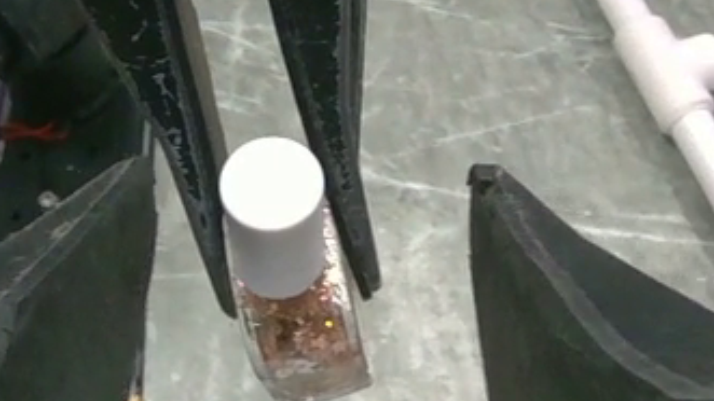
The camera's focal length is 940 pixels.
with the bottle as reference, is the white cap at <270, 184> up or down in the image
up
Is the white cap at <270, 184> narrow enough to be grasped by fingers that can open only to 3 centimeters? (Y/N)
Y
